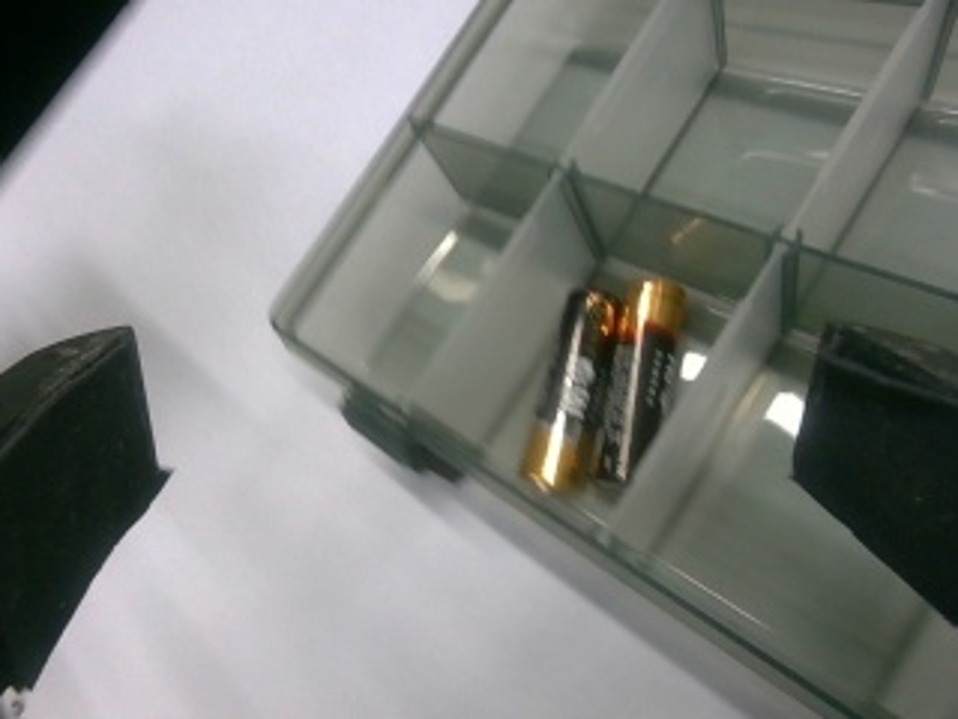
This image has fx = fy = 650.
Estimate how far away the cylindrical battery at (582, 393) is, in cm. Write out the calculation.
Physical span ≈ 1.4 cm
Opposite edges: (545, 384), (603, 398)
Apparent span = sqrt((603 - 545)^2 + (398 - 384)^2) = 60 px
Distance = focal length * physical span / apparent span = 650 * 1.4 / 60 = 15.2 cm
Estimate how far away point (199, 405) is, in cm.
22.4
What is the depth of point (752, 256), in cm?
12.5
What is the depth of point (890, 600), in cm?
12.3
